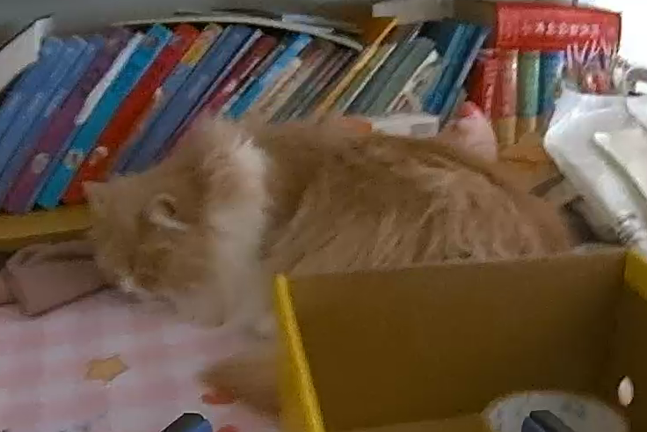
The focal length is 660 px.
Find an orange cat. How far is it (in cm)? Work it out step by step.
Pixel: (236, 208)
Opposite edges: (100, 268), (477, 159)
Size in the image = √((477 - 100)² + (268 - 159)²) = 392 px
Physical size ≈ 34.8 cm
Depth = focal length × physical size / size in the image = 660 × 34.8 / 392 = 58.6 cm
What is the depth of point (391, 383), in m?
0.41
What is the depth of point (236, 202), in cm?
54.0
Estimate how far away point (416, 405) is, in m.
0.43
